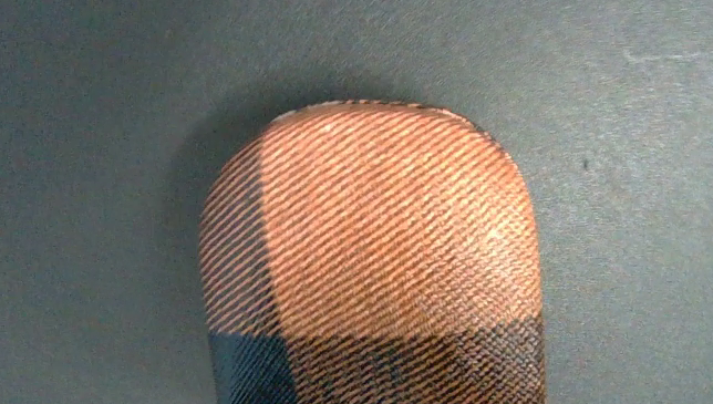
Is the gap between the camera and the surface at <82, 112> smaller than 2 inches?
no
Along the viewing direction, how far away is the surface at <45, 154>, in inches?
4 inches
Say which is more distant from the camera: the surface at <605, 63> or the surface at <381, 399>.
the surface at <605, 63>
which of the surface at <400, 249> and the surface at <103, 215> does the camera see from farther away
the surface at <103, 215>
Find the depth of the surface at <523, 61>. Report lengths in inches.
4 inches
Measure how far the surface at <45, 154> and the surface at <523, 61> are from each other. Report lengths in inches.
4 inches
